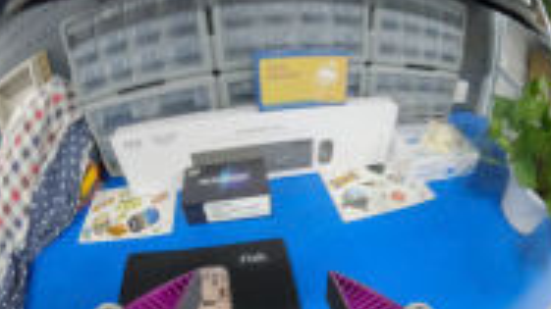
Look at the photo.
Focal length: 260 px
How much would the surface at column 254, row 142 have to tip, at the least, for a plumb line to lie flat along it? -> 1°.
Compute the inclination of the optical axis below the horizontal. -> 35°.
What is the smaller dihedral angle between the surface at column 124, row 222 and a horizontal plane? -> 1°.
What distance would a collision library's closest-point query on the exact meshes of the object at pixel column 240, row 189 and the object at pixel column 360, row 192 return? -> 11.3 cm.
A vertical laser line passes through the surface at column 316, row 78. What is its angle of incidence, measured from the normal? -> 89°.
